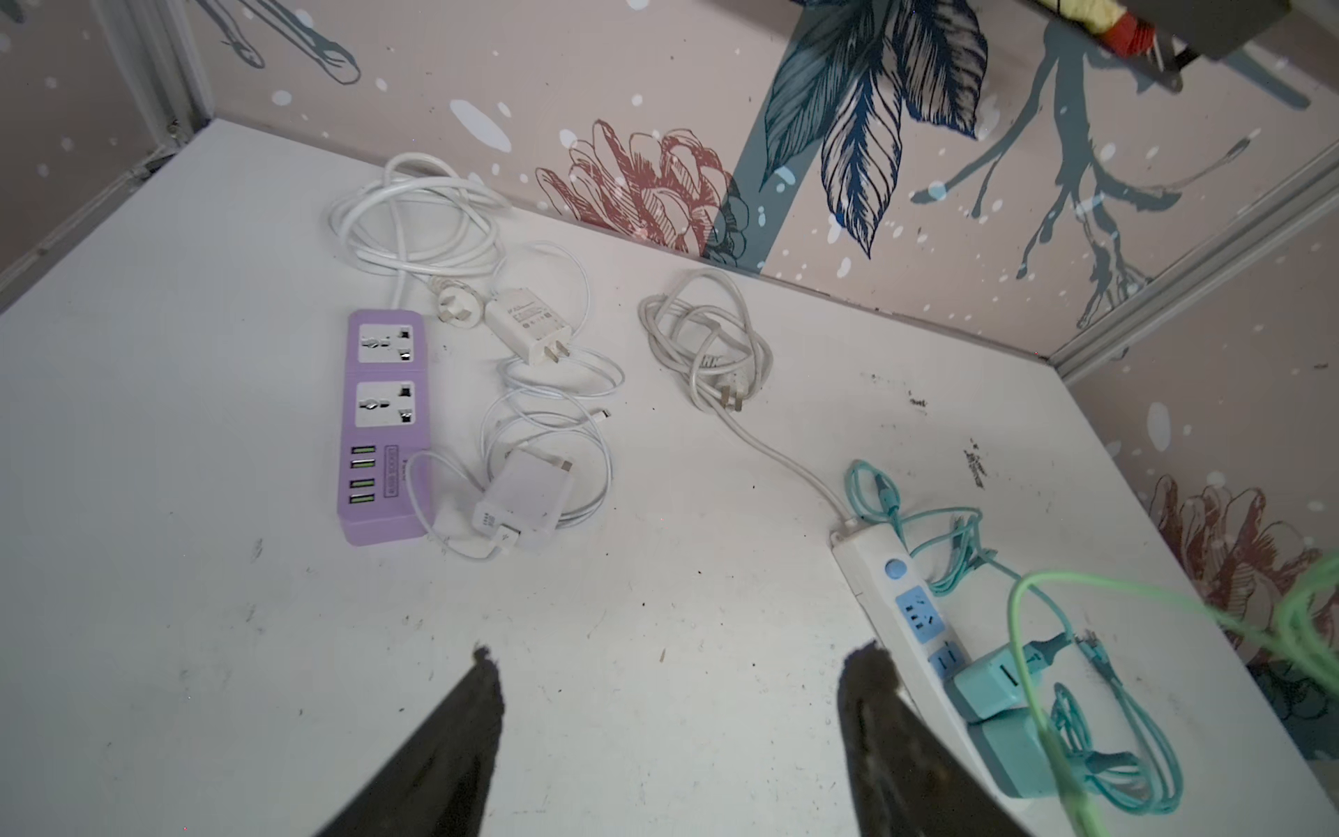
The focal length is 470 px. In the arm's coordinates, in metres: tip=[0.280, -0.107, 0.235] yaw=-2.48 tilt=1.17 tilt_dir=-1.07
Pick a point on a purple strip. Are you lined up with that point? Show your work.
Purple strip: at (381, 427)
Where the gripper would land if it went straight down: (523, 765)
Error right in the image ≈ -0.121 m
Error up in the image ≈ 0.162 m
Image right, in the arm's axes = (cos(yaw), sin(yaw)) = (cos(-2.48), sin(-2.48)) = (-0.789, -0.614)
Image up, in the arm's axes = (-sin(yaw), cos(yaw)) = (0.614, -0.789)
Move = error right × image right + error up × image up = -0.121 × (-0.789, -0.614) + 0.162 × (0.614, -0.789) = (0.195, -0.054) m
Goal = tip + move = (0.280, -0.107) + (0.195, -0.054) = (0.475, -0.161) m
Distance to move = √(0.195² + (-0.054)²) = 0.202 m
Lined up (within 0.02 m)? 0.202 ≥ 0.02, so no
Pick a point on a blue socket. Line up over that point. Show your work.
Blue socket: at (919, 616)
Where the gripper would land if it went straight down: (523, 765)
Error right in the image ≈ 0.283 m
Error up in the image ≈ 0.089 m
Image right, in the arm's axes = (cos(yaw), sin(yaw)) = (cos(-2.48), sin(-2.48)) = (-0.789, -0.614)
Image up, in the arm's axes = (-sin(yaw), cos(yaw)) = (0.614, -0.789)
Move = error right × image right + error up × image up = 0.283 × (-0.789, -0.614) + 0.089 × (0.614, -0.789) = (-0.169, -0.244) m
Goal = tip + move = (0.280, -0.107) + (-0.169, -0.244) = (0.111, -0.351) m
Distance to move = √((-0.169)² + (-0.244)²) = 0.297 m
Lined up before moving (within 0.02 m)? 0.297 ≥ 0.02, so no
